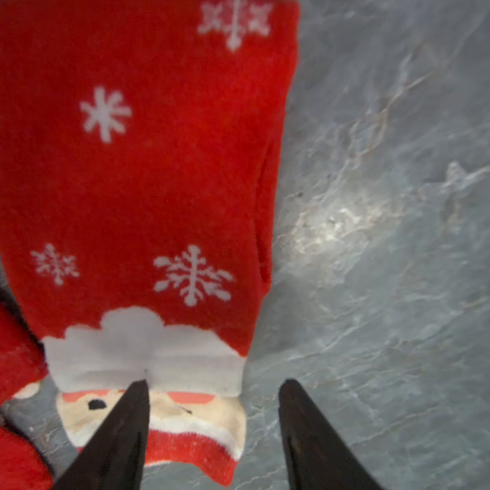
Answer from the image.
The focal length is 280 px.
Going sideways, which direction moves the gripper away from the snowflake sock at (116, 121): right or left?
right
Which vertical direction, in this photo, should the gripper move to close the distance between itself and the snowflake sock at (116, 121)?
up
